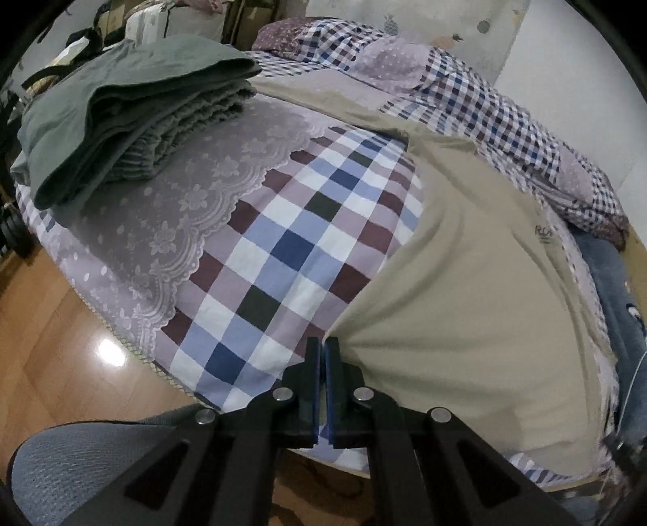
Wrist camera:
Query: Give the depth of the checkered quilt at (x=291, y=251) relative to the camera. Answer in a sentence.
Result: The range from the camera to the checkered quilt at (x=291, y=251) is 181 millimetres.
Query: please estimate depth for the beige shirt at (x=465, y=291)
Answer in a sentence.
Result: In this image, the depth of the beige shirt at (x=465, y=291) is roughly 199 millimetres.
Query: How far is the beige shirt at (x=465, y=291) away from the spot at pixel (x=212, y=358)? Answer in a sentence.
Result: Measured in 3D, the distance from the beige shirt at (x=465, y=291) to the spot at pixel (x=212, y=358) is 217 millimetres.
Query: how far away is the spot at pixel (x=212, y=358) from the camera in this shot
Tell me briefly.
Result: The spot at pixel (x=212, y=358) sits 159 millimetres from the camera.
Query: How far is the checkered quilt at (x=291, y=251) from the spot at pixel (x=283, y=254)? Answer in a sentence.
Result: The direct distance between the checkered quilt at (x=291, y=251) and the spot at pixel (x=283, y=254) works out to 6 millimetres.
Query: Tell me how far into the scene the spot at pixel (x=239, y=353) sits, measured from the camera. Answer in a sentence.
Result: The spot at pixel (x=239, y=353) appears at a camera distance of 160 millimetres.
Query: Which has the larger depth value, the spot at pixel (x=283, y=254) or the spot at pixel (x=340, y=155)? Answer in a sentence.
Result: For the spot at pixel (x=283, y=254) versus the spot at pixel (x=340, y=155), the deeper object is the spot at pixel (x=340, y=155).
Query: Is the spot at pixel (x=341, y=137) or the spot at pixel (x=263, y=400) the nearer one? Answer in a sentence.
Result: Of the spot at pixel (x=341, y=137) and the spot at pixel (x=263, y=400), the shallower in depth is the spot at pixel (x=263, y=400).
